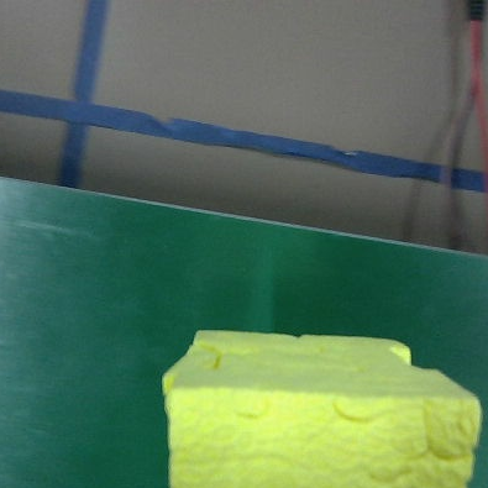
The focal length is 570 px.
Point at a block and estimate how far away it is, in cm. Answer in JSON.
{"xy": [321, 471], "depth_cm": 11.6}
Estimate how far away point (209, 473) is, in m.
0.116
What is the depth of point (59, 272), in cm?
20.4
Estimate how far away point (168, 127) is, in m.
0.268
